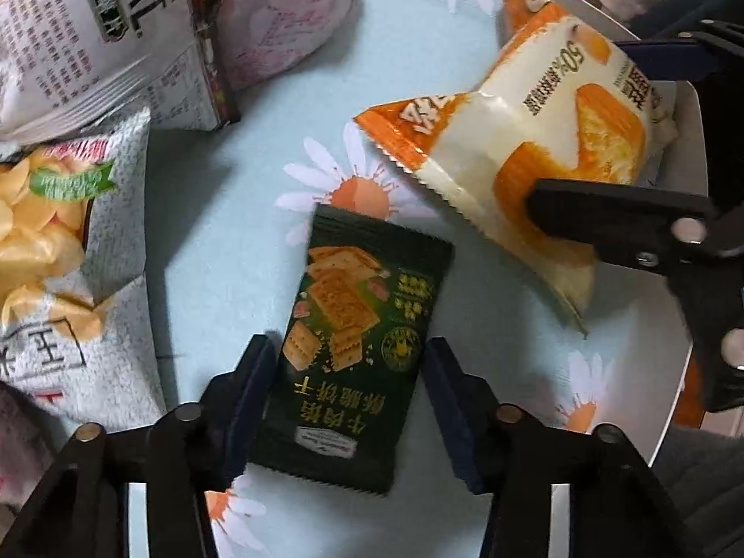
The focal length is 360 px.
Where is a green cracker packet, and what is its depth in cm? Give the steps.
Pixel: (359, 347)
Edges: (285, 334), (418, 369)
Span in pixels = sqrt((418 - 285)**2 + (369 - 334)**2) = 138 px
Physical span ~ 4.6 cm
Depth = focal length * physical span / span in pixels = 360 * 4.6 / 138 = 12.0 cm
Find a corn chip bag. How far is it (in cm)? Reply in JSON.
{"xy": [42, 260], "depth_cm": 7.7}
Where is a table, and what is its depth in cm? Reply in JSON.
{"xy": [246, 225], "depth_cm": 13.2}
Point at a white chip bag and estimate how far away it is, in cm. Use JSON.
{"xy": [118, 21], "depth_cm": 6.1}
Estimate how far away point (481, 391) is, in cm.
8.6
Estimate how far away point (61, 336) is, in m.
0.089
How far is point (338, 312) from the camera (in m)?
0.116
